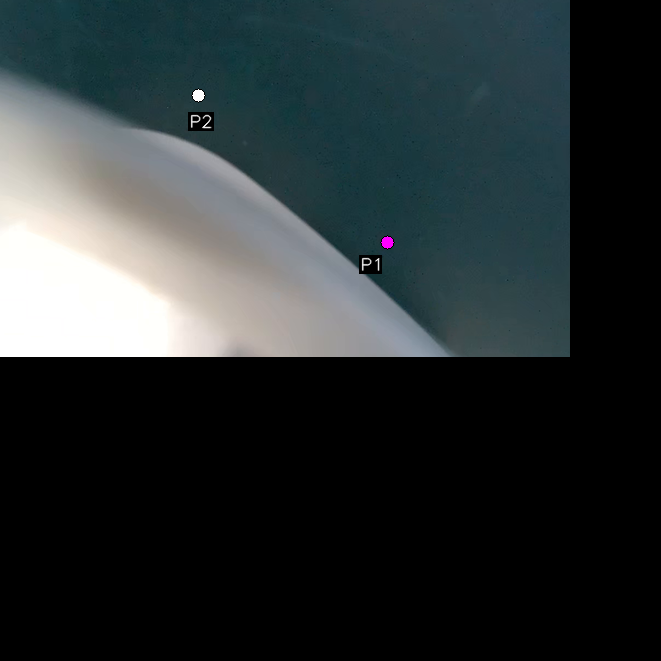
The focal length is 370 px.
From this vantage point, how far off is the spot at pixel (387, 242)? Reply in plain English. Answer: The z-distance from the camera to the spot at pixel (387, 242) is 90 mm.
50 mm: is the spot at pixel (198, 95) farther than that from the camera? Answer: yes
